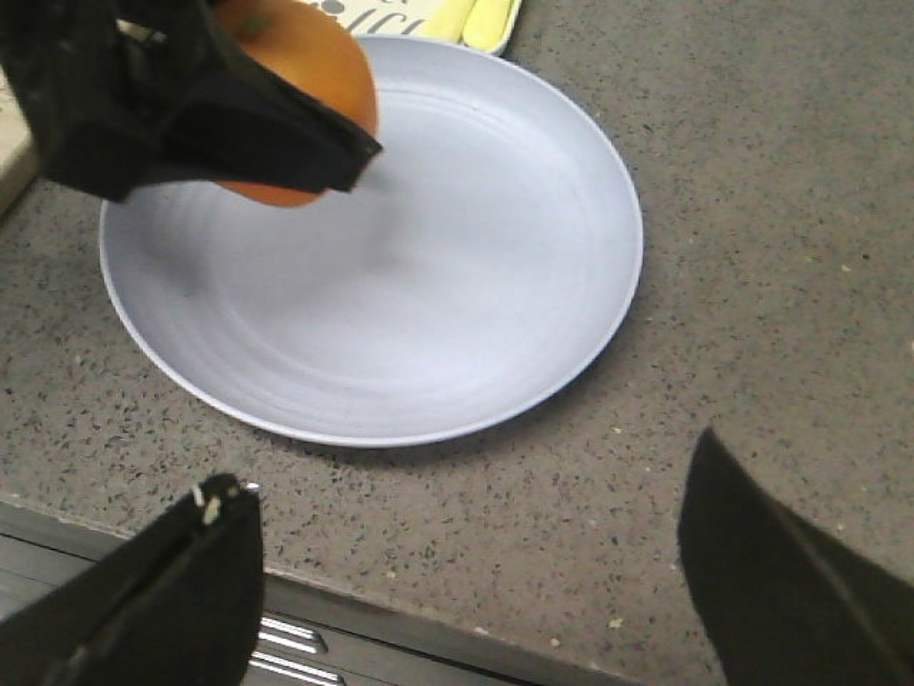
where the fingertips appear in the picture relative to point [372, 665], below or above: above
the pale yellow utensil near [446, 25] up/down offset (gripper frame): 9.1cm up
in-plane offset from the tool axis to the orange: 5.6cm left, 7.8cm up
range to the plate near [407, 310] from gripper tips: 19.4cm
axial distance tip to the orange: 14.9cm
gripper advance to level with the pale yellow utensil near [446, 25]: 34.6cm
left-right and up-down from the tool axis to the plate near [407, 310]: 2.4cm left, 3.0cm down
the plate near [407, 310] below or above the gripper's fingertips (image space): above
